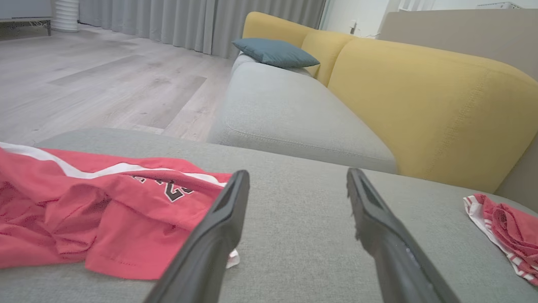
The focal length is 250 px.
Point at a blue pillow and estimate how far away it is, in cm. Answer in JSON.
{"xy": [274, 53], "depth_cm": 163.3}
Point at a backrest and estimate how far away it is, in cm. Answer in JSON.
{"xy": [450, 105], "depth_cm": 66.8}
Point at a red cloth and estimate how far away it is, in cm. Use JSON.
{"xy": [65, 209], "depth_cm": 19.9}
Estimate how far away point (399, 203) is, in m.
0.415
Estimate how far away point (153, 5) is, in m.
3.057
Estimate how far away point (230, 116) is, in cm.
69.0
